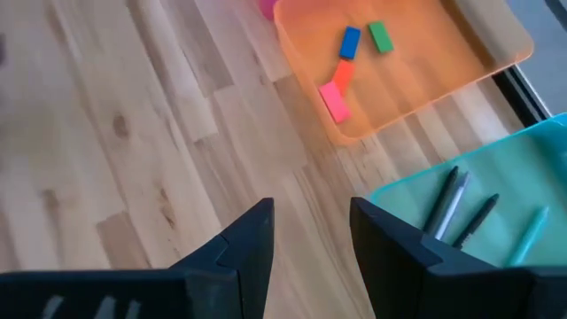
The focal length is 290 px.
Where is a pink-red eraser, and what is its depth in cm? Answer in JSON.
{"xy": [330, 91], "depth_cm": 36.4}
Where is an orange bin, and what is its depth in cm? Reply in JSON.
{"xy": [462, 39], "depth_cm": 40.1}
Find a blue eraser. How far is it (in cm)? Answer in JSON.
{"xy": [351, 39], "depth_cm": 38.6}
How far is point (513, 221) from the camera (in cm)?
35.3
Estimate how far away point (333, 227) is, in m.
0.35
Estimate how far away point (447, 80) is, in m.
0.39
